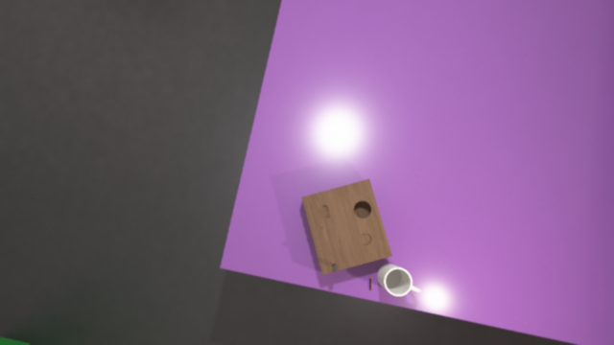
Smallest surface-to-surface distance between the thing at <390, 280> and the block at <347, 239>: 2.4 cm
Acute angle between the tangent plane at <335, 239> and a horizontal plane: 0 deg
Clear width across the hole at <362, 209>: 4.5 cm
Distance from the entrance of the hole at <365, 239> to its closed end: 0.5 cm
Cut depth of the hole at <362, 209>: 3.7 cm
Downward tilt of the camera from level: 81 deg
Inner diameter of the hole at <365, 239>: 3.1 cm
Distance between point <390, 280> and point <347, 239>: 17.3 cm
